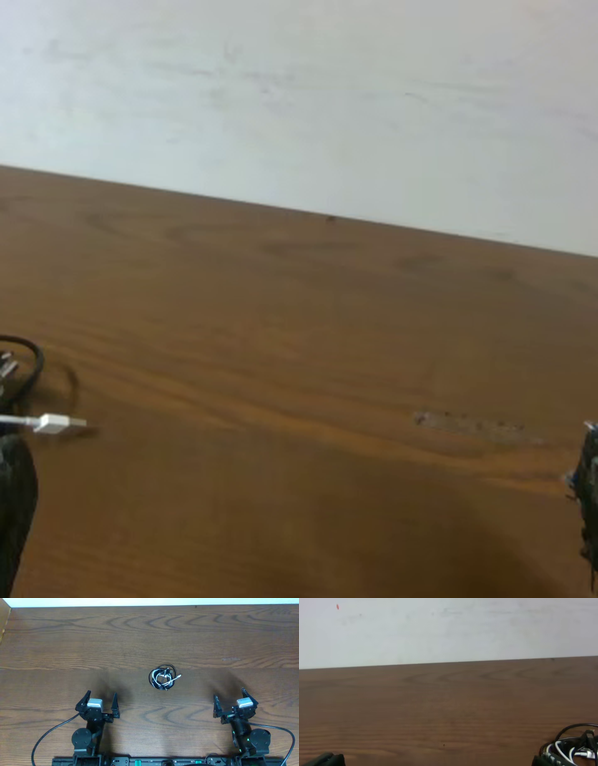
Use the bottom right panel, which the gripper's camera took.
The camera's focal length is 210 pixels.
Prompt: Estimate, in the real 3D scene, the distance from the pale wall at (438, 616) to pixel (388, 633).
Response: 14.5 centimeters

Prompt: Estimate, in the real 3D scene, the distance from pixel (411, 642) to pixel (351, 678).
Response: 19.2 centimeters

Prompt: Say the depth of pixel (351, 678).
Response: 53.5 centimeters

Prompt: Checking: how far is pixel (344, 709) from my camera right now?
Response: 41.1 centimeters

